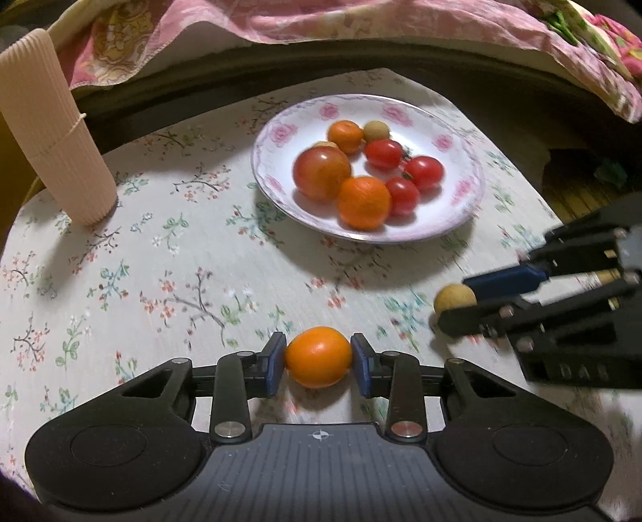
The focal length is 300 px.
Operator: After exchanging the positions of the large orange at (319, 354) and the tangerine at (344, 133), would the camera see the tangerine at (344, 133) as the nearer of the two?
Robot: yes
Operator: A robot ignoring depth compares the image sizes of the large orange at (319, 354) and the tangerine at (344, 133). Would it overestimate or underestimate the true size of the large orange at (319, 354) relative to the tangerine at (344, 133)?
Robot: overestimate
